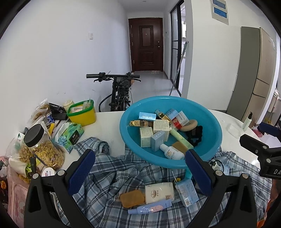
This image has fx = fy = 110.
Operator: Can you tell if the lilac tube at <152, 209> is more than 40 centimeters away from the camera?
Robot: Nope.
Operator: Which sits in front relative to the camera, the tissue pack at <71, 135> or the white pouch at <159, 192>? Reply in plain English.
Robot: The white pouch is nearer the lens.
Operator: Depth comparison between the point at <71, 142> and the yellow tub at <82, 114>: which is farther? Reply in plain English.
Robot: The yellow tub at <82, 114>, by depth.
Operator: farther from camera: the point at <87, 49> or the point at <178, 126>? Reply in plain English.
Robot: I'd go with the point at <87, 49>.
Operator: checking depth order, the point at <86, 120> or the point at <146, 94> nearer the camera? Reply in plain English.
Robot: The point at <86, 120> is closer to the camera.
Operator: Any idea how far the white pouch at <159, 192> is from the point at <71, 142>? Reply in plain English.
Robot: About 36.2 centimeters, straight-line.
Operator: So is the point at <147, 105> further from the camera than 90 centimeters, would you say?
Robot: Nope.
